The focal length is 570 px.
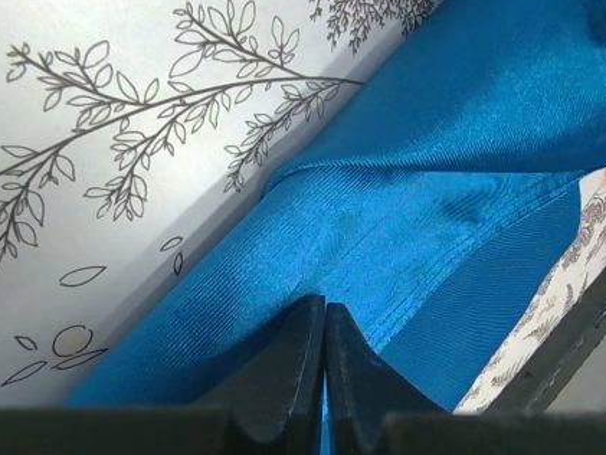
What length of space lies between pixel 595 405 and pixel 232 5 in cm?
66.8

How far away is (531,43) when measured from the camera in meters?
0.128

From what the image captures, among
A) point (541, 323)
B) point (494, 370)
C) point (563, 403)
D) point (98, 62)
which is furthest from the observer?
point (563, 403)

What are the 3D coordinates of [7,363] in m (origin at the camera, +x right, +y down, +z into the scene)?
(-0.052, 0.024, 0.101)

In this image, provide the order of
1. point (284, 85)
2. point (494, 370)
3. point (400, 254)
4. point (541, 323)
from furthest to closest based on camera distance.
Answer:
point (541, 323), point (494, 370), point (400, 254), point (284, 85)

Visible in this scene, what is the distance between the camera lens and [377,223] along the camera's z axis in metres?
0.139

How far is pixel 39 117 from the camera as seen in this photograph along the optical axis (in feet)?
0.285

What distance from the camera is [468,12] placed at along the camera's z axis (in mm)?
128

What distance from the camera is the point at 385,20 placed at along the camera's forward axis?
12.6 cm

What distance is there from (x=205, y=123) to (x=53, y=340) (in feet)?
0.161

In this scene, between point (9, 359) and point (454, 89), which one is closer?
point (9, 359)

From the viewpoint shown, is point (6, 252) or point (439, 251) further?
point (439, 251)

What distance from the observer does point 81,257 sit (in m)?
0.102

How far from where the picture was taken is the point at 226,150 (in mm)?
113

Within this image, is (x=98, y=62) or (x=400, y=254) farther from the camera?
(x=400, y=254)

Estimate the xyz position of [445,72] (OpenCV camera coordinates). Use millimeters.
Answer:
(31, -34, 124)

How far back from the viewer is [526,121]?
0.441 feet

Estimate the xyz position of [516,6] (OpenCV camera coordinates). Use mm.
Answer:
(49, -50, 127)

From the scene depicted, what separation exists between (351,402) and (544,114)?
3.70 inches

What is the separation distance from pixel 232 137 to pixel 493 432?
0.089 meters

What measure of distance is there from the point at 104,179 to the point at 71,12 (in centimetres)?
2.7

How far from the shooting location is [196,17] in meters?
0.096

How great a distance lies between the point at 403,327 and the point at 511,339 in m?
0.133
